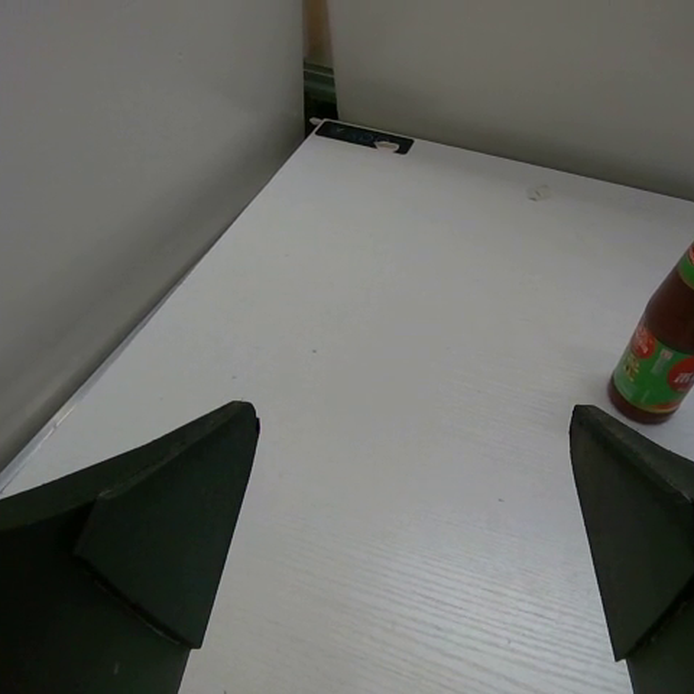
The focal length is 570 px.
left or right of the jaws: the slim bottle at (690, 314) Right, I think.
Along the approach direction, how far is the slim bottle at (690, 314) past the fingertips? I'd say 152 mm.
